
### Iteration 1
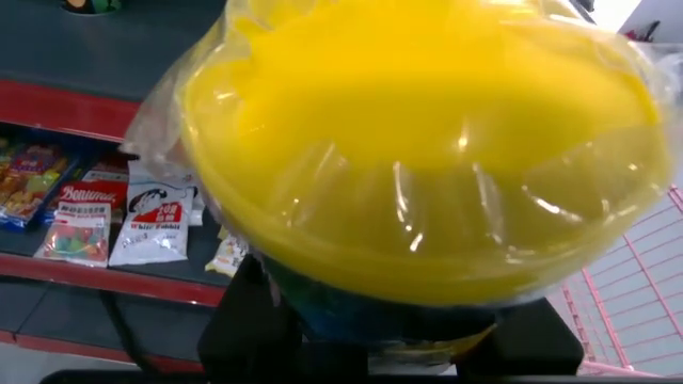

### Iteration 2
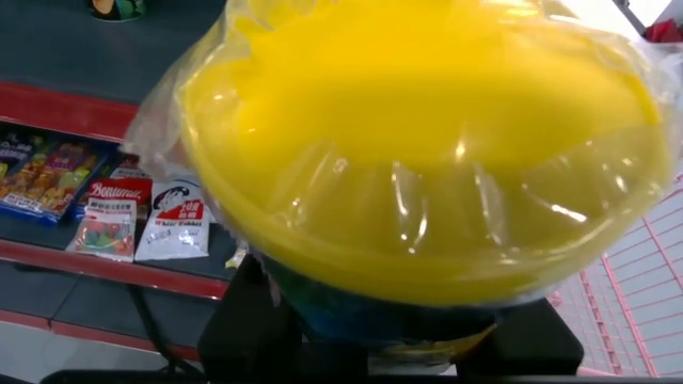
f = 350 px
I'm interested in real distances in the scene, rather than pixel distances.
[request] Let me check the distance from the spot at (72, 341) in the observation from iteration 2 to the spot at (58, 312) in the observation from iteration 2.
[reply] Approximately 4 inches.
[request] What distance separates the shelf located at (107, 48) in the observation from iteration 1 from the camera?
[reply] Approximately 14 inches.
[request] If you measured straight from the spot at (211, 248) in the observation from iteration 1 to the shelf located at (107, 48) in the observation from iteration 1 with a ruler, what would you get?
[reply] Approximately 16 inches.
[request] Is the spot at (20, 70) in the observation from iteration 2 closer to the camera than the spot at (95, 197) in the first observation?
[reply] Yes.
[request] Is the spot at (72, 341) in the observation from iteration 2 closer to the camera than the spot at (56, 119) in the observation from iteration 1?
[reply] No.
